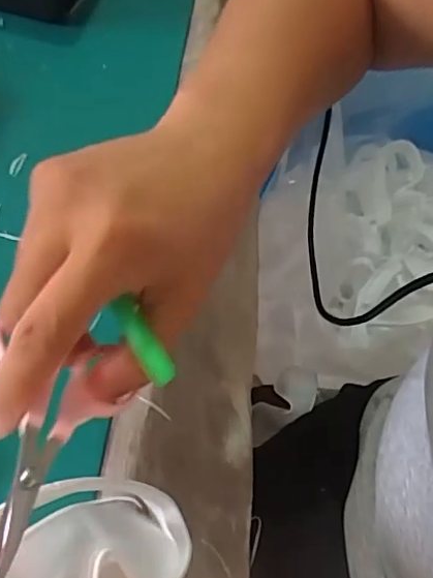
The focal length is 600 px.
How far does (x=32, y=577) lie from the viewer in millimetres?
204

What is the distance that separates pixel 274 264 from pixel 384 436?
0.351m

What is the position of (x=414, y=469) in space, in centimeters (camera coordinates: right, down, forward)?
(10.7, 10.0, 31.7)

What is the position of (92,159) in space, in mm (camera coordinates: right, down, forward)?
(-46, -45, 229)

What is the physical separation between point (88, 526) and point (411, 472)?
182mm

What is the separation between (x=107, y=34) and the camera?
1.392 feet

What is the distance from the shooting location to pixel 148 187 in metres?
0.224

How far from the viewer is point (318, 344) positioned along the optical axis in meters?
0.657

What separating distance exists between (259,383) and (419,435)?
0.316 metres

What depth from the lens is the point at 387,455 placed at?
34.3 cm

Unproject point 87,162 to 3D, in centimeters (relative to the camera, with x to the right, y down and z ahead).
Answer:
(-4.7, -4.3, 22.6)

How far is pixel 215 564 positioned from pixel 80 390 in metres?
0.193

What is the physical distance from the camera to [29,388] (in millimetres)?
200

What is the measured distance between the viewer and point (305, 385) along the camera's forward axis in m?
0.630

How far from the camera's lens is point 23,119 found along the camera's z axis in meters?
0.400

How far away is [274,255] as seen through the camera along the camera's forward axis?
2.234ft
